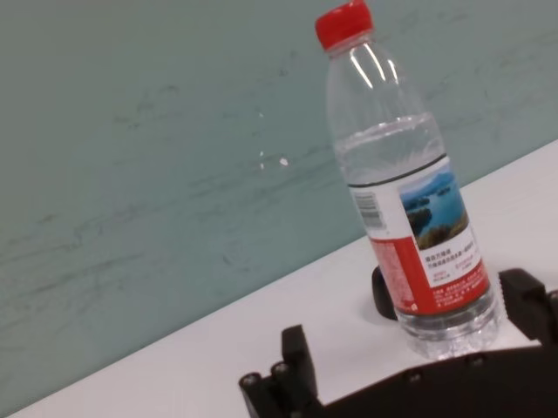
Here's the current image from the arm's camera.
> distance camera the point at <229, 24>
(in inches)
22.3
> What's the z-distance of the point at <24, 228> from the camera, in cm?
51.1
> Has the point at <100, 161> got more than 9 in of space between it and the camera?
yes
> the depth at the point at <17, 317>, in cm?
51.6
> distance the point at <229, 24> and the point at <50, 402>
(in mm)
424
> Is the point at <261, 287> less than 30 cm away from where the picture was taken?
no
